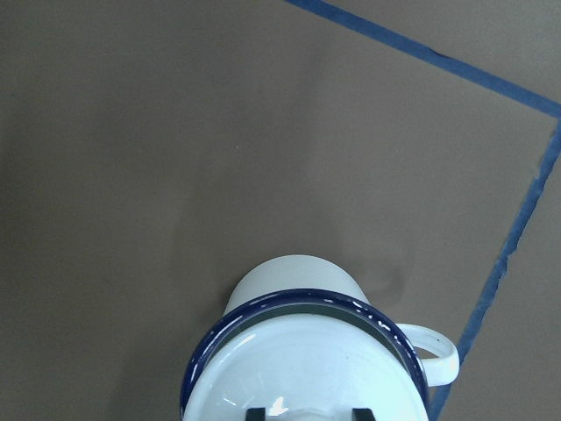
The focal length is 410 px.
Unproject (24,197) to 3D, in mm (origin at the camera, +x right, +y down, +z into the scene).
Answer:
(-179, -10, 284)

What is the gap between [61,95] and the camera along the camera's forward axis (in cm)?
28.0

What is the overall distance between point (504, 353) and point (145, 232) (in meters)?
0.27

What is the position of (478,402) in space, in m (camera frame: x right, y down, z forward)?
(0.139, 0.134, 0.286)

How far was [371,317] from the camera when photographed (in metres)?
0.18

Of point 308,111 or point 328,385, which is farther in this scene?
point 308,111

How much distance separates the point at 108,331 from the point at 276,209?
14.7cm

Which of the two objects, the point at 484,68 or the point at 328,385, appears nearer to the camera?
the point at 328,385

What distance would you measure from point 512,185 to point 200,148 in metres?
0.21

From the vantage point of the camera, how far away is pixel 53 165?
0.927ft

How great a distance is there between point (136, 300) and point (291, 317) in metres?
0.16

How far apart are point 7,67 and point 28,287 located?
0.15 metres

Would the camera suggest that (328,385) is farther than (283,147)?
No

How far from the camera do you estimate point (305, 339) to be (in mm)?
161

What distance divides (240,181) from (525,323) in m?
0.22

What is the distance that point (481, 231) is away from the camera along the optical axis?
0.916ft

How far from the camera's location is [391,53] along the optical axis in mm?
274

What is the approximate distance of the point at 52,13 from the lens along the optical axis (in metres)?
0.28

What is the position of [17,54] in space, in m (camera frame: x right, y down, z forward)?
(-0.182, -0.109, 0.280)

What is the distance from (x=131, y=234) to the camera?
0.932 feet

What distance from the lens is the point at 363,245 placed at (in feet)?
0.92
